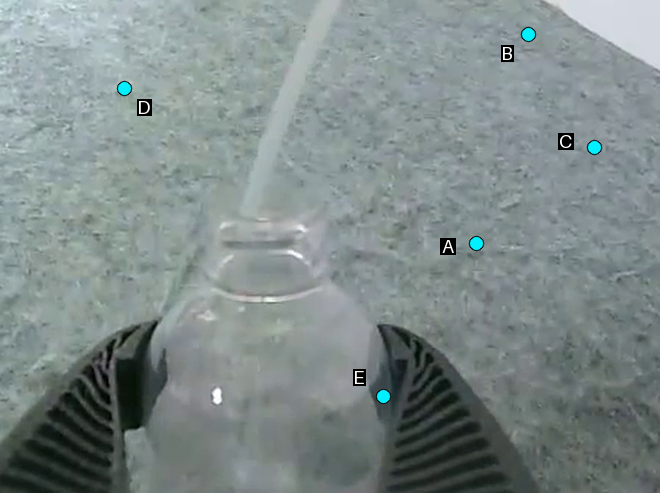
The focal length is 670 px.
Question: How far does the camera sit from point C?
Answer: around 33.2 centimeters

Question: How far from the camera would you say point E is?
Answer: around 11.6 centimeters

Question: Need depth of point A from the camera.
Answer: around 28.7 centimeters

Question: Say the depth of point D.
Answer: around 31.1 centimeters

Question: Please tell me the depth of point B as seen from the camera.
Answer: around 39.0 centimeters

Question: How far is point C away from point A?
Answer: around 9.3 centimeters

